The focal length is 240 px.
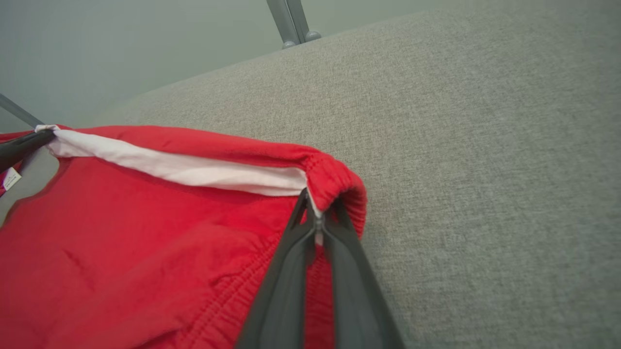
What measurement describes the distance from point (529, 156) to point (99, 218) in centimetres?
28.8

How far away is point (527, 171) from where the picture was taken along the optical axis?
0.12 m

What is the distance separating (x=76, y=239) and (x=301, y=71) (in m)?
0.23

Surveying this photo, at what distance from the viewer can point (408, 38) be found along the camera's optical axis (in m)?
0.21

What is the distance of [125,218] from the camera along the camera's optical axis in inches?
6.80

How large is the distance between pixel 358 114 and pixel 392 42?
99mm

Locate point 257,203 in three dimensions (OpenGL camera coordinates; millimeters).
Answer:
(-32, -18, -146)

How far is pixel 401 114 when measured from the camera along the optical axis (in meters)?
0.16

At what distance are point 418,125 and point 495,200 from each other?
61 millimetres

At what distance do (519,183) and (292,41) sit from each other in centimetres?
55.2

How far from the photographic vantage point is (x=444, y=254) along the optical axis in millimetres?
108

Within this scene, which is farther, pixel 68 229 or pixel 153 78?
pixel 153 78

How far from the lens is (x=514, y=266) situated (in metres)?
0.10

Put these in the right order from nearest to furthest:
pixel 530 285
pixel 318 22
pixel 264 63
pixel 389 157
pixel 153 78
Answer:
pixel 530 285
pixel 389 157
pixel 264 63
pixel 318 22
pixel 153 78

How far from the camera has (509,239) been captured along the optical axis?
10.4cm

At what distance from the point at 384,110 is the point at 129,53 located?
2.242 ft

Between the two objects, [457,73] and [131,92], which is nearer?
[457,73]

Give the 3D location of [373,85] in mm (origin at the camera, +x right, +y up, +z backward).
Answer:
(49, 69, -186)

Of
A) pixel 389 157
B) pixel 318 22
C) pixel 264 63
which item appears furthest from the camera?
pixel 318 22

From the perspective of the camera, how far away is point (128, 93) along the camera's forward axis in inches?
25.91

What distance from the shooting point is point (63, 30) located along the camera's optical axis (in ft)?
1.68

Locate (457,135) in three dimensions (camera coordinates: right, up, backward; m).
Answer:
(0.087, 0.022, -0.140)

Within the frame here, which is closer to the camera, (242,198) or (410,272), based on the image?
(410,272)
